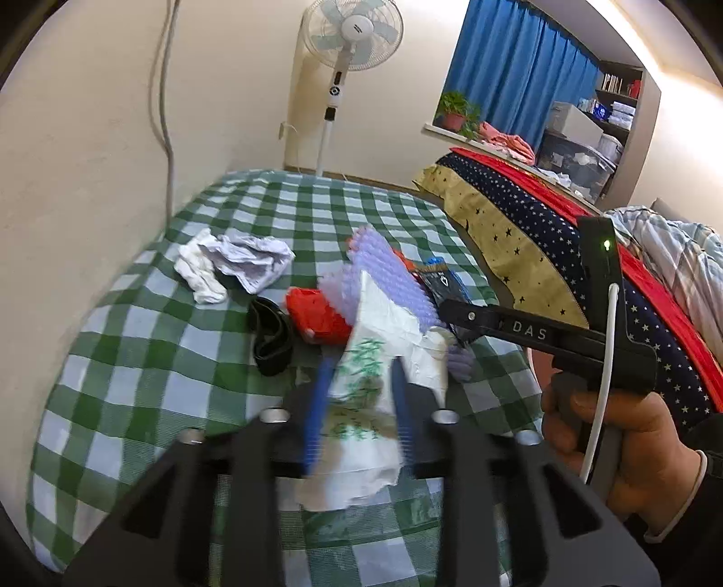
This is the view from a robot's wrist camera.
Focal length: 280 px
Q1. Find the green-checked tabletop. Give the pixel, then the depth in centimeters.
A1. (136, 343), 16.2cm

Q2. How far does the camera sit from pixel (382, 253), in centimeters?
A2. 19.4cm.

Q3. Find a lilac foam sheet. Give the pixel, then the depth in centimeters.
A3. (384, 276), 18.6cm

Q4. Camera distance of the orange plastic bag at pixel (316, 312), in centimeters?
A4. 23.0cm.

